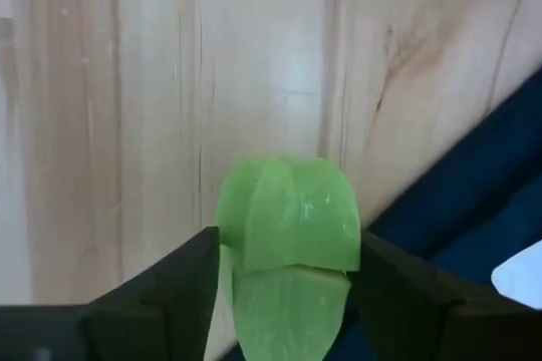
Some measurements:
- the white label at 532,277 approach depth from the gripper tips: 0.9 in
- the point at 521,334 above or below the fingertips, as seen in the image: below
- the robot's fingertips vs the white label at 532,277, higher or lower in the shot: higher
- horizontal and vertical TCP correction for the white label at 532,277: right by 4.5 in; down by 1.3 in
